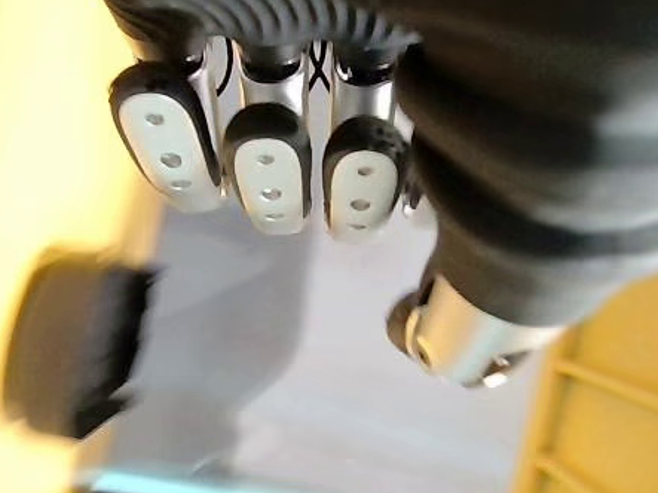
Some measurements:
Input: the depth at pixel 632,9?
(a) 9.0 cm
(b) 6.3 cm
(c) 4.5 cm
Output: c
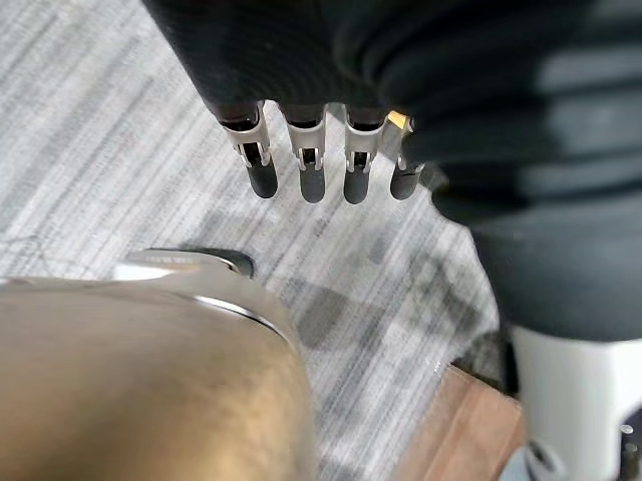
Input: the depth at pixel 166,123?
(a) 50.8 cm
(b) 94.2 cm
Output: a
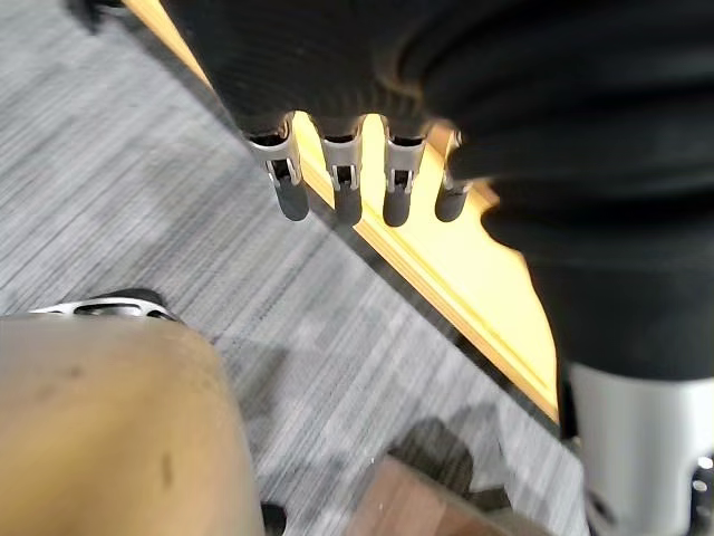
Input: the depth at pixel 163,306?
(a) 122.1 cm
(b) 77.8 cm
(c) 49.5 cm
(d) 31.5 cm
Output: c
